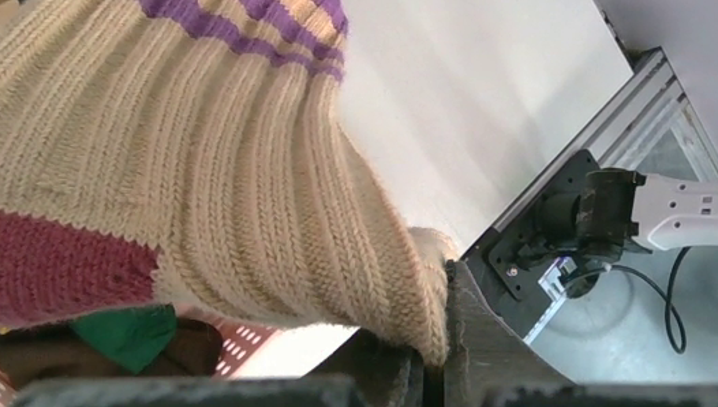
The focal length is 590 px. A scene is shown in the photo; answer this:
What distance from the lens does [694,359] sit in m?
0.76

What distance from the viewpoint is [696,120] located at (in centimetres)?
78.1

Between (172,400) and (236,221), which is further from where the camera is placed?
(236,221)

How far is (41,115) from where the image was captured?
0.357 feet

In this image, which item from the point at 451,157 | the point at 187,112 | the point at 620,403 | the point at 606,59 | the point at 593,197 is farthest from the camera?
the point at 606,59

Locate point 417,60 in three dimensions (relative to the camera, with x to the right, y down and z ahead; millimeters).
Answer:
(62, -149, 609)

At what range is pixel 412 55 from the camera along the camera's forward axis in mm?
608

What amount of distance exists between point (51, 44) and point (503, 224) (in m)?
0.57

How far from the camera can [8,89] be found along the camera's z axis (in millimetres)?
109

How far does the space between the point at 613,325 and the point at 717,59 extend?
37.7cm

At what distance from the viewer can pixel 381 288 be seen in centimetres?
9.0

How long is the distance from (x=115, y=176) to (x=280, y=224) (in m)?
0.03

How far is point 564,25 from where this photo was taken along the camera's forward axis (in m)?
0.69

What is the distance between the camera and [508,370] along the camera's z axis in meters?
0.08

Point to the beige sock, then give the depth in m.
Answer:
(176, 142), 0.111 m

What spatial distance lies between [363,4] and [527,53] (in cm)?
20.9

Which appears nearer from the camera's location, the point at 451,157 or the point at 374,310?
the point at 374,310

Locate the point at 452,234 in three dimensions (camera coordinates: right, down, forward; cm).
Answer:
(10.0, 3.2, 61.3)
